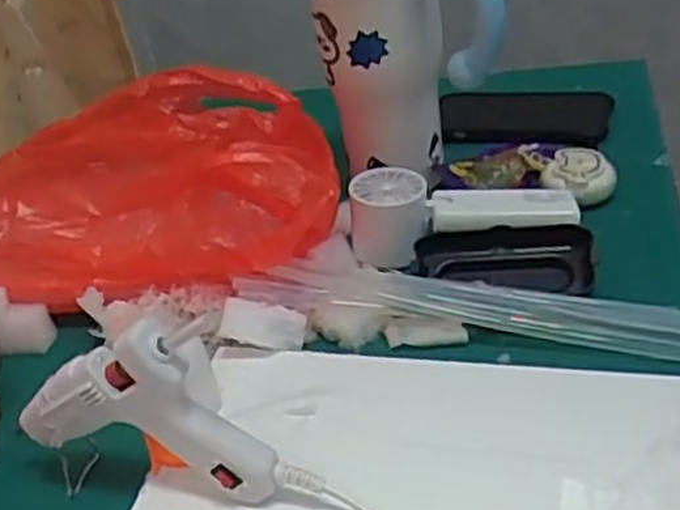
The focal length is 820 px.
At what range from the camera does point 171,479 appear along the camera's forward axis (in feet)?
1.434

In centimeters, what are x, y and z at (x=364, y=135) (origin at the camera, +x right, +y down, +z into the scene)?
(1.8, -9.1, 63.0)

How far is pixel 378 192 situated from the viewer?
57.4 cm

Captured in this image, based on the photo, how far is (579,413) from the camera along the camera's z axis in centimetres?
44.5

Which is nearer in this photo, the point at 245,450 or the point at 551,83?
the point at 245,450

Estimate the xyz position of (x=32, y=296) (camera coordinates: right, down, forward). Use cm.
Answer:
(-22.2, 3.0, 57.6)

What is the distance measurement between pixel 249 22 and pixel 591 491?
982 millimetres

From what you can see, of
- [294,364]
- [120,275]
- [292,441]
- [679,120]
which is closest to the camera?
[292,441]

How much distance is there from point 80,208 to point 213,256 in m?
0.152

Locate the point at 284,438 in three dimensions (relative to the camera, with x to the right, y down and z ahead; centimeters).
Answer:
(-3.1, 10.2, 45.6)

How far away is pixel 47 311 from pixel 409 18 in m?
0.328

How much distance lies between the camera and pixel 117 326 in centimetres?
53.2

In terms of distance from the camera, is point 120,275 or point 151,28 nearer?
point 120,275

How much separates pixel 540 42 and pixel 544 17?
0.128 feet

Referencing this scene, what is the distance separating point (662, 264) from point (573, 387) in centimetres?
19.0

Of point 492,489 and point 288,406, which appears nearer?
point 492,489

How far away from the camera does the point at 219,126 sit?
1.887ft

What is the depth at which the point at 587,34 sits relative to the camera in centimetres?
115.4

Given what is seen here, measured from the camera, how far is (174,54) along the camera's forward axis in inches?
51.20

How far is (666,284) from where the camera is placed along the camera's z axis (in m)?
0.608

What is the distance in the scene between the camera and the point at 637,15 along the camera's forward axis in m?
1.159

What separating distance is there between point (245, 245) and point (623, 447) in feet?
0.802

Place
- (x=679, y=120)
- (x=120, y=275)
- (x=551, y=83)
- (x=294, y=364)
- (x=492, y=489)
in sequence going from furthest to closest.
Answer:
(x=679, y=120) > (x=551, y=83) > (x=120, y=275) > (x=294, y=364) > (x=492, y=489)
